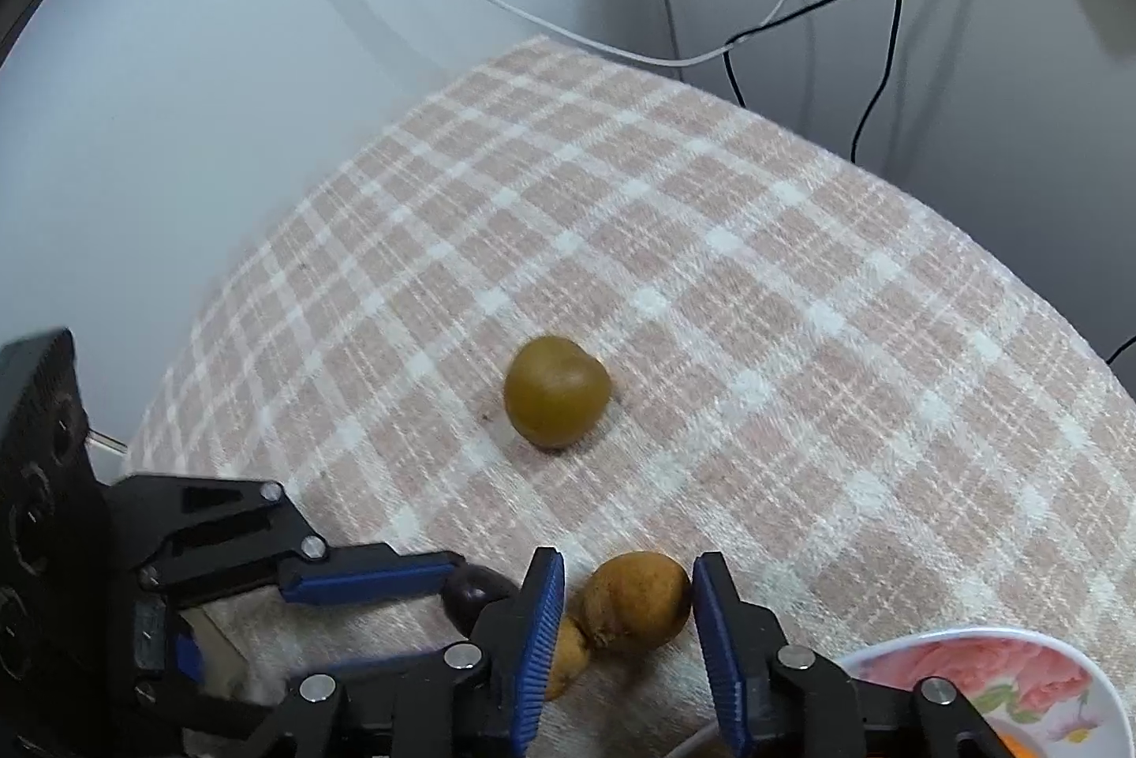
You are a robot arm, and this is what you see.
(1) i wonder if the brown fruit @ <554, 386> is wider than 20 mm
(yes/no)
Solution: Yes
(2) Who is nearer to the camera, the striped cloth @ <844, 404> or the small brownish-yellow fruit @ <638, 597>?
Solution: small brownish-yellow fruit
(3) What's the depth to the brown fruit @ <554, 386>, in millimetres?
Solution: 134
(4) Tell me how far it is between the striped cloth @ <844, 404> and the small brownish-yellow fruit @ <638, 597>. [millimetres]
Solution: 87
